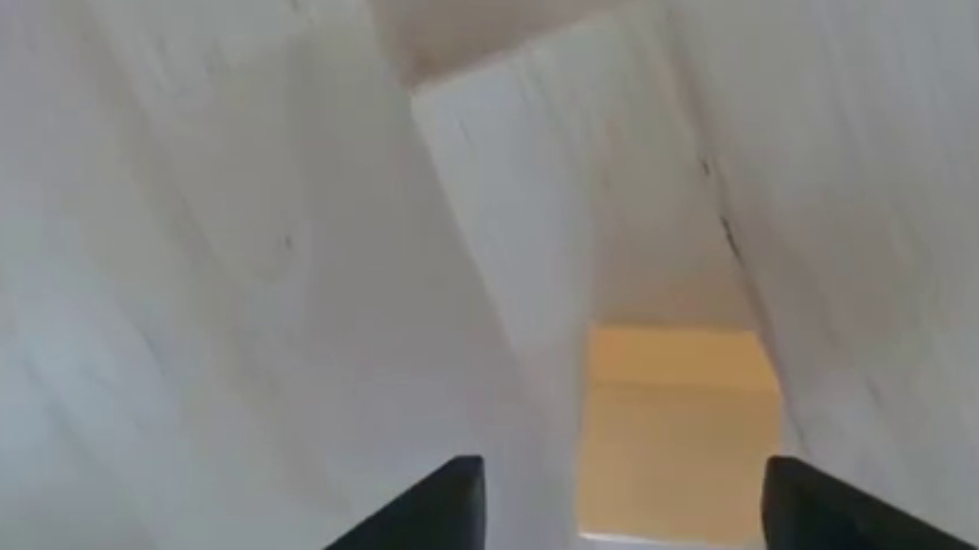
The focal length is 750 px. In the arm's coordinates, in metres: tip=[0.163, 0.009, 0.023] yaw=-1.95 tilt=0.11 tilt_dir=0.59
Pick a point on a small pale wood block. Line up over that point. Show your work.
Small pale wood block: at (675, 433)
Spot straight below the gripper: (630, 456)
Error right in the image ≈ 0.007 m
Error up in the image ≈ 0.003 m
Image right, in the arm's axes = (cos(yaw), sin(yaw)) = (cos(-1.95), sin(-1.95)) = (-0.370, -0.929)
Image up, in the arm's axes = (-sin(yaw), cos(yaw)) = (0.929, -0.370)
Move = error right * image right + error up * image up = 0.007 * (-0.370, -0.929) + 0.003 * (0.929, -0.370) = (0.000, -0.008) m
Goal = tip + move = (0.163, 0.009) + (0.000, -0.008) = (0.163, 0.001) m
Distance to move = sqrt(0.000^2 + (-0.008)^2) = 0.008 m
Lined up to begin with (within 0.02 m)? 0.008 < 0.02, so yes
